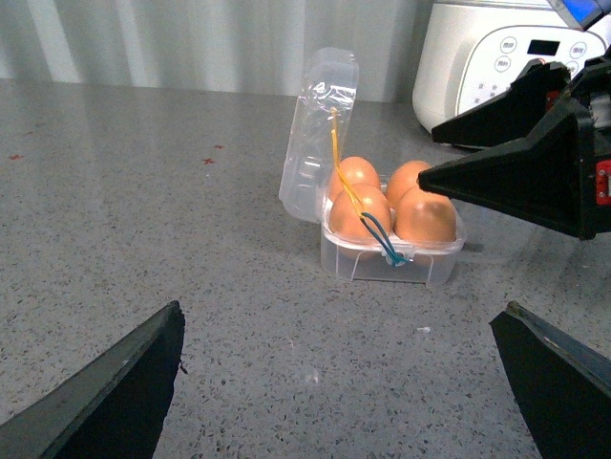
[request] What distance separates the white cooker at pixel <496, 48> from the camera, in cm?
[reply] 42.0
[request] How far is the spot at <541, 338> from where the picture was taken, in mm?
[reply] 83
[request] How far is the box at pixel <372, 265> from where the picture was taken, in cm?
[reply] 26.0
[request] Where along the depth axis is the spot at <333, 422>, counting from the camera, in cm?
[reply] 17.9
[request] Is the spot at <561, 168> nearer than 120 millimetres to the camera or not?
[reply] no
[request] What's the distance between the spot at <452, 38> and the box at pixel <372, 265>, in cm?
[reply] 34.9
